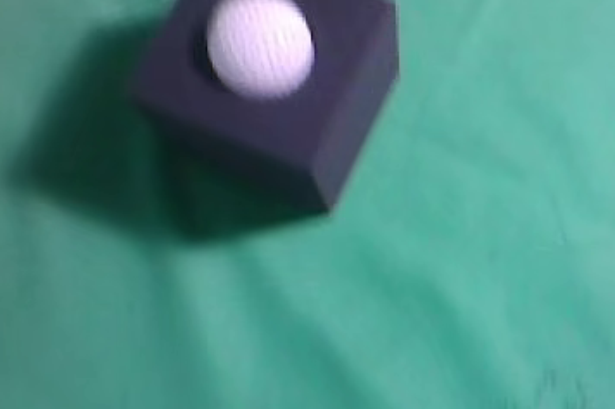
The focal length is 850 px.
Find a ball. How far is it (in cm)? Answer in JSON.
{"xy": [258, 37], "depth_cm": 32.2}
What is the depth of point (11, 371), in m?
0.392
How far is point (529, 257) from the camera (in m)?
0.406
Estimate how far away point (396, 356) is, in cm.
39.6
